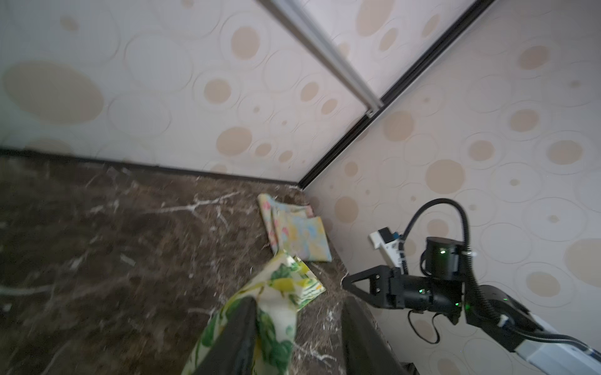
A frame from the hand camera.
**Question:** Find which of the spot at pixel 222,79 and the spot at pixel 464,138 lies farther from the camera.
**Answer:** Checking the spot at pixel 222,79 against the spot at pixel 464,138, the farther from the camera turns out to be the spot at pixel 464,138.

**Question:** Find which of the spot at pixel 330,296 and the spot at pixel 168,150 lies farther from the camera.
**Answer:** Checking the spot at pixel 330,296 against the spot at pixel 168,150, the farther from the camera turns out to be the spot at pixel 330,296.

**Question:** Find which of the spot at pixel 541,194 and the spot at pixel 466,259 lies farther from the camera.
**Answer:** Checking the spot at pixel 541,194 against the spot at pixel 466,259, the farther from the camera turns out to be the spot at pixel 541,194.

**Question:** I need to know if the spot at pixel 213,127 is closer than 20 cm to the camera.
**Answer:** no

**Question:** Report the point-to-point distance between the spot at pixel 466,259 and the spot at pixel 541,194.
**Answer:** A straight line from the spot at pixel 466,259 to the spot at pixel 541,194 would be 39.5 cm long.

